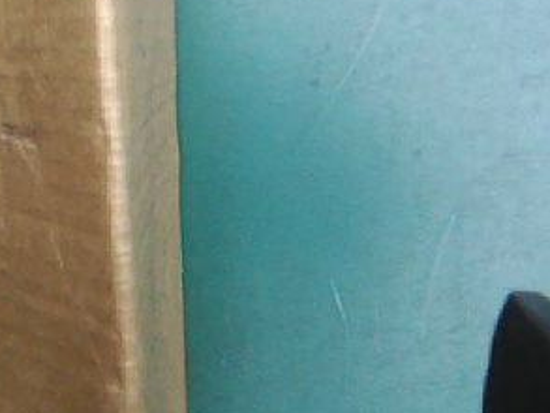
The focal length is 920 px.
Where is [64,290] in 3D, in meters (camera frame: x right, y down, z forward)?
(-0.033, 0.013, 0.147)

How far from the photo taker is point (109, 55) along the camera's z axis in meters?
0.13

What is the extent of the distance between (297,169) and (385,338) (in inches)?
1.95

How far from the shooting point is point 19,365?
0.16m

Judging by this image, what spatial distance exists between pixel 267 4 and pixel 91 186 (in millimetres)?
113

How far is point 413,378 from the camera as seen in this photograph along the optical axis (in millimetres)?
252

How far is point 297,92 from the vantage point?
0.788ft

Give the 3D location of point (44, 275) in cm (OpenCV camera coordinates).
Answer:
(-3.8, 1.1, 15.1)

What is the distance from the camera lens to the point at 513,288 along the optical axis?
24.8 cm

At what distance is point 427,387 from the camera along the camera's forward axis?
0.25 meters

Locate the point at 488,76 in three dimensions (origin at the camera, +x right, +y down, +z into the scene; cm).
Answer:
(5.4, -3.3, 23.9)

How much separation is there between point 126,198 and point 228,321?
0.12 meters

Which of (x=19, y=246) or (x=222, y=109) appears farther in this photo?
(x=222, y=109)

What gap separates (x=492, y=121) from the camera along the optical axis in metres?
0.24

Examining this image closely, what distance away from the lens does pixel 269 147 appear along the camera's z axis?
243mm

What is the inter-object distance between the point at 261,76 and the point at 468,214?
6.4 cm

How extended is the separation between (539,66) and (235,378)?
0.369 feet

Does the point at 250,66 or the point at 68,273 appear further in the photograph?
the point at 250,66

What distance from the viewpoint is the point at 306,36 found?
0.779ft
